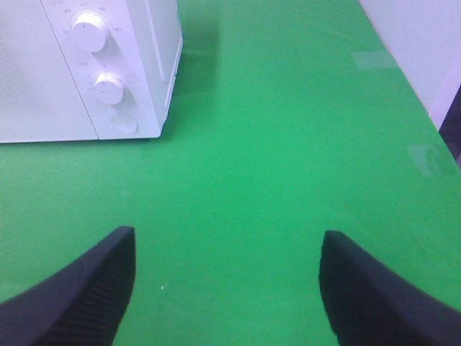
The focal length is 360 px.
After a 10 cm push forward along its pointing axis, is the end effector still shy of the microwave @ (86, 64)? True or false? True
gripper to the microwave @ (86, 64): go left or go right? That's left.
